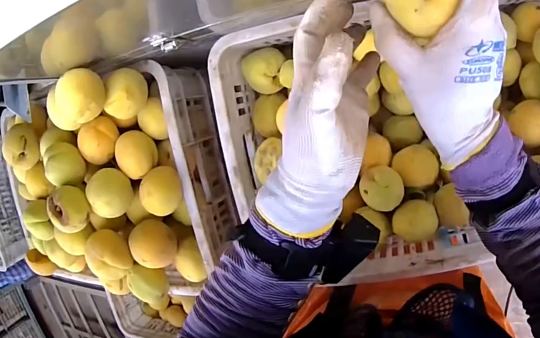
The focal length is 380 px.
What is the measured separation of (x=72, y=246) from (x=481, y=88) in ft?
1.84

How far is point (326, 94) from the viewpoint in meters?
0.23

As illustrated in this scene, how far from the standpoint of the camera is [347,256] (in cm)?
31.4

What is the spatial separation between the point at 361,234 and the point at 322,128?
11.3 centimetres

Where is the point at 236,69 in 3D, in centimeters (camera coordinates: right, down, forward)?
(-5.1, -13.8, 51.9)

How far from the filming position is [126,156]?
1.713 ft

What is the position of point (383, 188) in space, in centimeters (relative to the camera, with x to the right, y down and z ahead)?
(14.9, 2.8, 48.7)

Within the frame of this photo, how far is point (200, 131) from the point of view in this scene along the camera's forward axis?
604 mm

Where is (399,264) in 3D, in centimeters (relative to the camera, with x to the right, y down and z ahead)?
(16.5, 13.2, 47.1)

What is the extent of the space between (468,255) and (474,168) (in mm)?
259

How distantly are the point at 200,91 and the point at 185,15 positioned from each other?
15.5 cm

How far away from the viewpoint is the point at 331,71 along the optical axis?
0.22m

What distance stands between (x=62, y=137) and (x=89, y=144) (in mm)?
69

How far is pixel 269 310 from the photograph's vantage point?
310mm

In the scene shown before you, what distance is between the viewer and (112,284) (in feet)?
1.87

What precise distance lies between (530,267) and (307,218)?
0.617 feet

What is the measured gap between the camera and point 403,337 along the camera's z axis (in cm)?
25.7

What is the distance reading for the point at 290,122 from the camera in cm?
25.5
